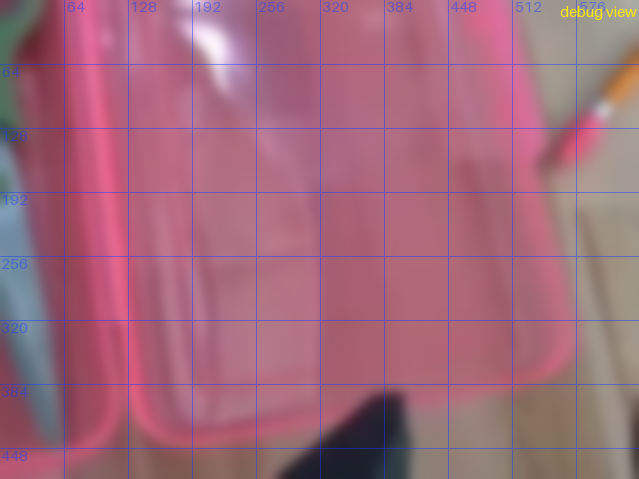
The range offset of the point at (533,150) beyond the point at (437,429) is 1.8 in.
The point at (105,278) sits 10.4 in from the camera.
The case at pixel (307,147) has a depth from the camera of 11.7 in.
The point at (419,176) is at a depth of 11.8 in.
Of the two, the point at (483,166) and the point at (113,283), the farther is the point at (483,166).
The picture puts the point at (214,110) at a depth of 11.6 in.
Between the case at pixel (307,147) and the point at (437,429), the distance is 4.1 in.
